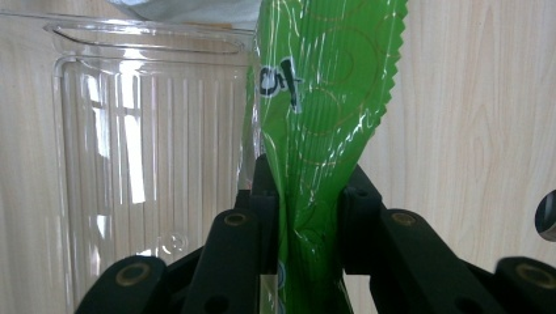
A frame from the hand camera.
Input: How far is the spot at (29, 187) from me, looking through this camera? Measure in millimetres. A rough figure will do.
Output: The spot at (29, 187) sits about 190 millimeters away.
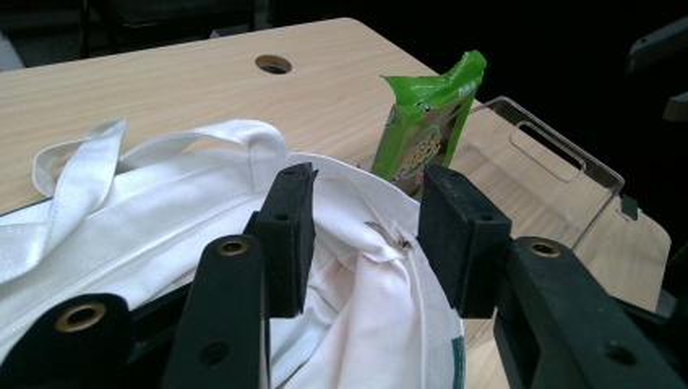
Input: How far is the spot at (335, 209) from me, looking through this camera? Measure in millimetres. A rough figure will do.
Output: The spot at (335, 209) sits about 243 millimeters away.
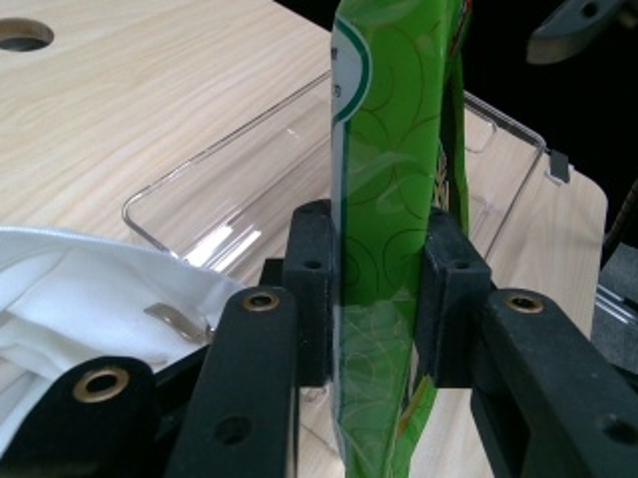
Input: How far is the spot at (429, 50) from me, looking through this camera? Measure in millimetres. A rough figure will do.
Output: The spot at (429, 50) sits about 75 millimeters away.
